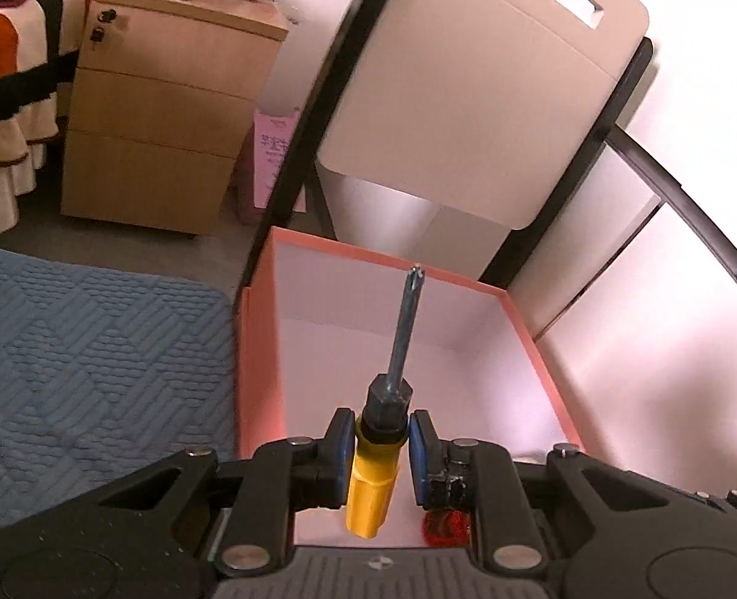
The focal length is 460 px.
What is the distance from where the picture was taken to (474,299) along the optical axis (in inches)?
22.13

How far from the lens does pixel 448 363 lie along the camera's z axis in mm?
598

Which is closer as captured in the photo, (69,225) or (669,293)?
(669,293)

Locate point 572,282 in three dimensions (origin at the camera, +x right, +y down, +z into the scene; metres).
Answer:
(0.256, -0.023, 0.540)

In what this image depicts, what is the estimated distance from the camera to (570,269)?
1.783 ft

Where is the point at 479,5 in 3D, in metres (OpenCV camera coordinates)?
(0.103, -0.280, 0.363)

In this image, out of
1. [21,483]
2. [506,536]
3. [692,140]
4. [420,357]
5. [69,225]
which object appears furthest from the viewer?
[69,225]

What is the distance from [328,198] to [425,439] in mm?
1322

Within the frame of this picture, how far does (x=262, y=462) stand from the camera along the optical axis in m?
0.09

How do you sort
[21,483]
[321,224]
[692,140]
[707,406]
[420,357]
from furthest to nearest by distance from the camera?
[321,224]
[420,357]
[692,140]
[707,406]
[21,483]

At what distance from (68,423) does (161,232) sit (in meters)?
0.87

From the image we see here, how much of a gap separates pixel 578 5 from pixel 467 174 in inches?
9.66

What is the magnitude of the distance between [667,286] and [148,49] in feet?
3.09

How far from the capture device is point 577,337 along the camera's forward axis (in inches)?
20.89

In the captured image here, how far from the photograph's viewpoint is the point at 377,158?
0.45 m

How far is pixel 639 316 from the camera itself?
17.94 inches

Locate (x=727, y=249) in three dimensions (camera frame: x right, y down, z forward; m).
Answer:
(0.376, -0.056, 0.373)

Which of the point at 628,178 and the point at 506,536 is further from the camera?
the point at 628,178

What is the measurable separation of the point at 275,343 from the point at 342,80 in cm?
24.0

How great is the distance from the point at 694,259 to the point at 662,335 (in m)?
0.09

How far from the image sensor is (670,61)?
432 mm

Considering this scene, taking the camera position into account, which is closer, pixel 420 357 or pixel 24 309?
pixel 24 309

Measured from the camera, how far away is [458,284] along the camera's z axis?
21.47 inches
